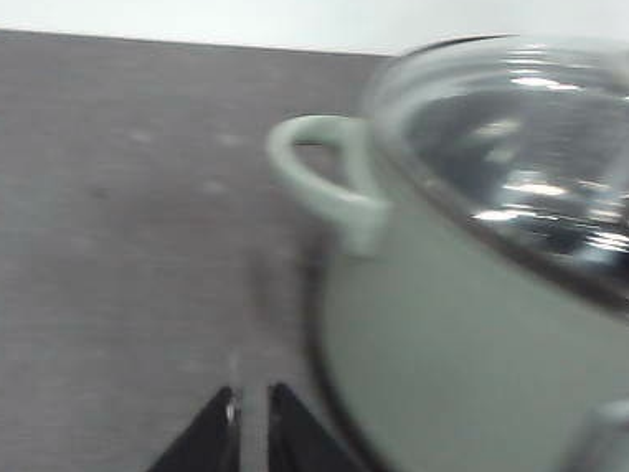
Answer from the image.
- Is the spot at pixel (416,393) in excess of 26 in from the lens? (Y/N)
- N
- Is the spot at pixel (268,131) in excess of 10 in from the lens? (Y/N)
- Y
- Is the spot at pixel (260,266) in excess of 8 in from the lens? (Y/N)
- Y
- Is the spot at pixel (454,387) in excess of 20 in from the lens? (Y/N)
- N
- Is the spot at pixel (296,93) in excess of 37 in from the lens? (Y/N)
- N
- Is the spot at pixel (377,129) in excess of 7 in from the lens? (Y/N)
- Y
